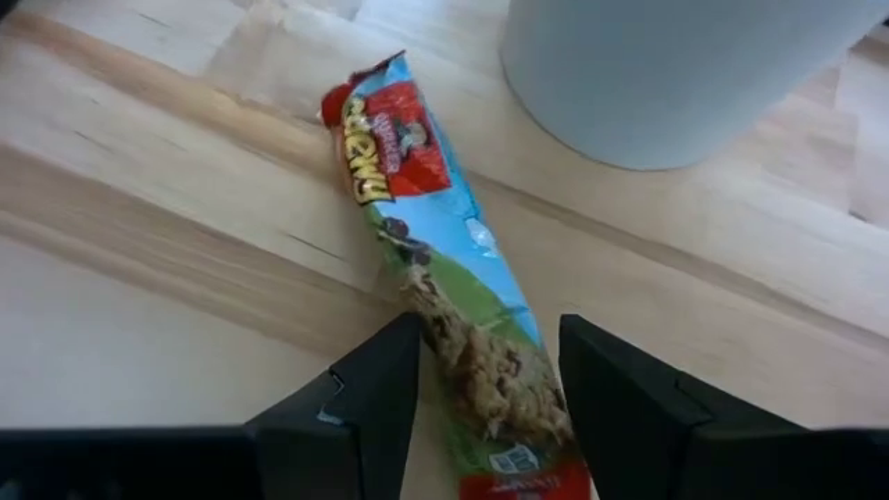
EE vertical move in image to aim at the Chewy bar at (507, 422): down
the Chewy bar at (507, 422) camera depth: 99 mm
sideways offset of the Chewy bar at (507, 422) from fingertips: right by 3 mm
